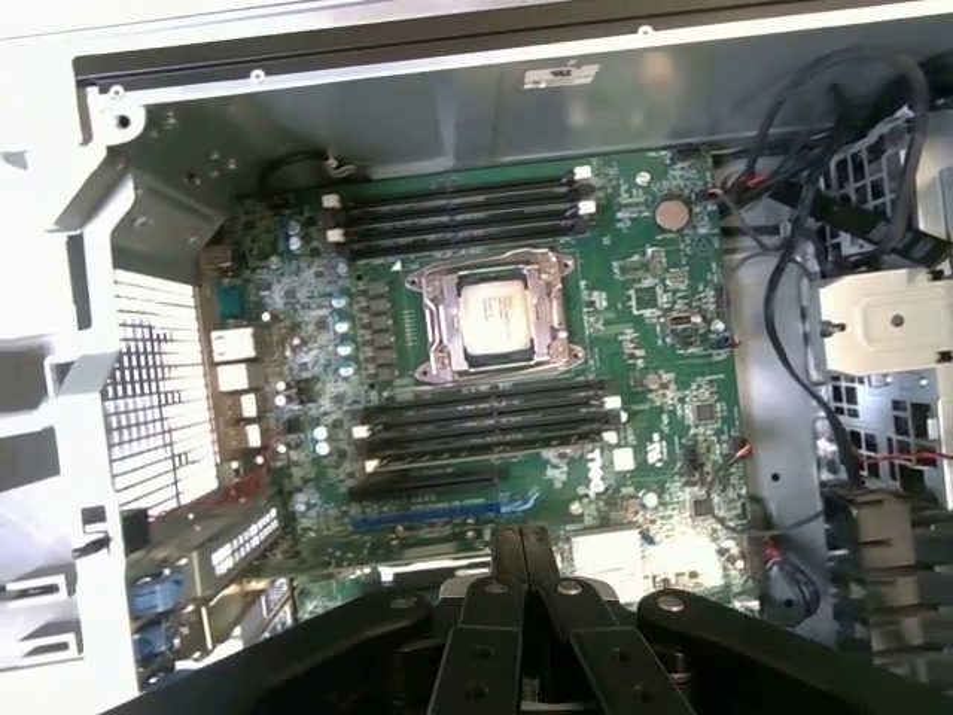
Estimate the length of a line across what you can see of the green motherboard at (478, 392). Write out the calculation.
Real size ≈ 28.8 cm
Edge pixels: (263, 409), (734, 374)
Apparent size = √((734 − 263)² + (409 − 374)²) = 472 px
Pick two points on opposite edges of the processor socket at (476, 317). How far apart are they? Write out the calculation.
Real size ≈ 8.1 cm
Edge pixels: (428, 323), (563, 309)
Apparent size = √((563 − 428)² + (323 − 309)²) = 136 px
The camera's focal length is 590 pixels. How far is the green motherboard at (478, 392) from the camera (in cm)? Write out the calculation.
Depth = focal length × real size ÷ apparent size = 590 × 28.8 ÷ 472 = 36.0 cm
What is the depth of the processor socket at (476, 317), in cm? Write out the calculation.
Depth = focal length × real size ÷ apparent size = 590 × 8.1 ÷ 136 = 35.1 cm
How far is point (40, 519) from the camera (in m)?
0.372
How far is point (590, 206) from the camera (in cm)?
33.7
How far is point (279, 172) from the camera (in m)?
0.315
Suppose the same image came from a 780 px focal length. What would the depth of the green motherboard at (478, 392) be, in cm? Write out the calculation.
Depth = focal length × real size ÷ apparent size = 780 × 28.8 ÷ 472 = 47.6 cm
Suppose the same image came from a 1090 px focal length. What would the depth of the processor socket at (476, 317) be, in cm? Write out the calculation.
Depth = focal length × real size ÷ apparent size = 1090 × 8.1 ÷ 136 = 64.9 cm
